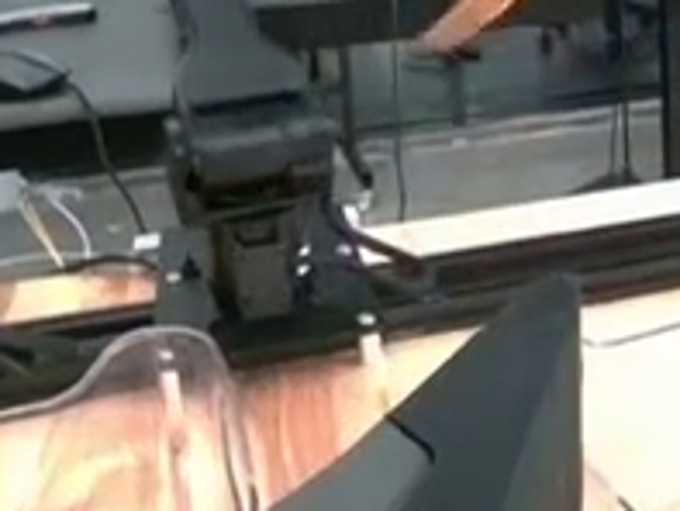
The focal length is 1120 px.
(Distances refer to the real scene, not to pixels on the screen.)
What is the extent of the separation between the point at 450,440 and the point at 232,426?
21.31 inches

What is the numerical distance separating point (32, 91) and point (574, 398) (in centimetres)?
100.1

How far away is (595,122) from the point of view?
11.860 feet

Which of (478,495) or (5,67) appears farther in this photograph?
(5,67)

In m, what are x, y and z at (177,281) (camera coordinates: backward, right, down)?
(-0.728, -0.094, 0.014)

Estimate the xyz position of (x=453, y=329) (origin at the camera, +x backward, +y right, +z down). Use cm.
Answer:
(-67.7, 7.0, 4.4)

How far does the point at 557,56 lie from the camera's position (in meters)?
3.721

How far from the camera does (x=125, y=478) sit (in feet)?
1.907

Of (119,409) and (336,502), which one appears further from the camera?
(119,409)

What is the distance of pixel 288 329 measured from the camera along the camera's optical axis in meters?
0.670

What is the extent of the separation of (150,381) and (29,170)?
16.96 inches

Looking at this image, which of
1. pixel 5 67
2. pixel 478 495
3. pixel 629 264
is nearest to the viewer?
pixel 478 495

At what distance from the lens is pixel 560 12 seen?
1048 mm

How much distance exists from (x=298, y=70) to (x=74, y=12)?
81.2 centimetres

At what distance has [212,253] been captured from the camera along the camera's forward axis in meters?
0.677

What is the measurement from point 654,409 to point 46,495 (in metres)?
0.294

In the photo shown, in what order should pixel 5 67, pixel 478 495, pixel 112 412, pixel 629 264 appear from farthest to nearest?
pixel 5 67 > pixel 629 264 > pixel 112 412 > pixel 478 495

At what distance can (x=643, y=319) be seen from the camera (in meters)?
0.658

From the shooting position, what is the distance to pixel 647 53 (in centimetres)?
350.1

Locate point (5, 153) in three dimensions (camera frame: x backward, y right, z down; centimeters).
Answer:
(-102.8, -27.6, -9.1)

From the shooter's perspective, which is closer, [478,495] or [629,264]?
[478,495]

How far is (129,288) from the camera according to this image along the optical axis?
78.0cm

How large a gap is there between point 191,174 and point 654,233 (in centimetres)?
31.4
